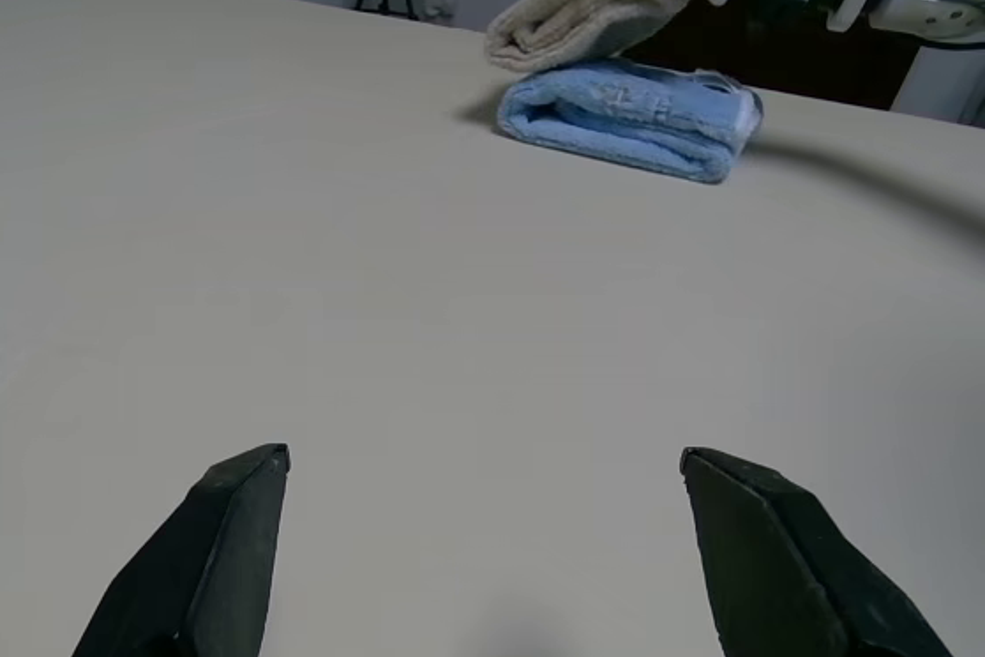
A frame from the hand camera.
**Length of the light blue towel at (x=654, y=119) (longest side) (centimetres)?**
about 17.5 centimetres

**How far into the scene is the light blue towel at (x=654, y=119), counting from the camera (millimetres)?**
about 499 millimetres

